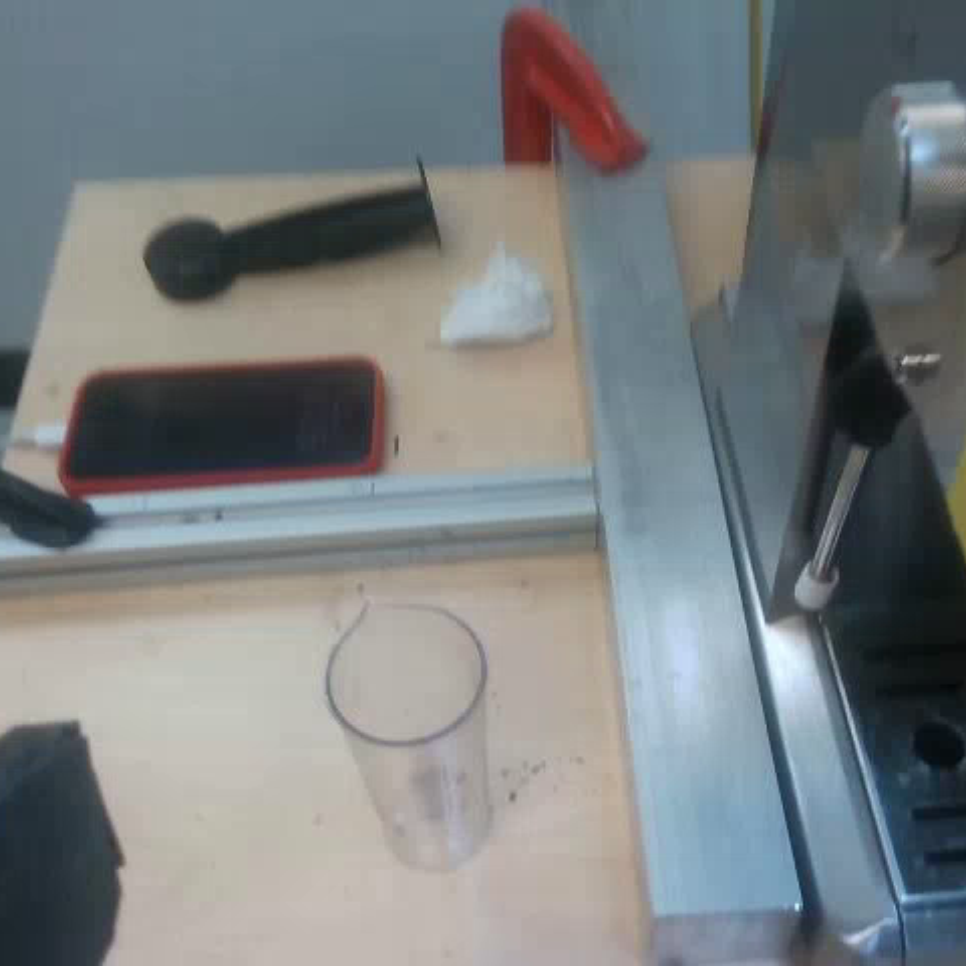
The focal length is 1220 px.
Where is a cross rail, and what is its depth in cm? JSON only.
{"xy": [254, 520], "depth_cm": 53.4}
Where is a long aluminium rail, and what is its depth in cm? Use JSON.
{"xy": [669, 602], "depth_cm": 48.0}
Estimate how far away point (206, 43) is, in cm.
117.5
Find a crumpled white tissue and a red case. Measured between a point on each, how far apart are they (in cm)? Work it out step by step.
Crumpled white tissue: pixel (500, 302), depth ≈ 61.9 cm
Red case: pixel (224, 423), depth ≈ 58.3 cm
Gap across the image ≈ 14.5 cm
Depth gap = 61.9 - 58.3 = 3.6 cm
Total distance = √(gap across the image² + depth gap²) = √(14.5² + 3.6²) = 14.9 cm
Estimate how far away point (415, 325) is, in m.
0.64
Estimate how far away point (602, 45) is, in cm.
69.7
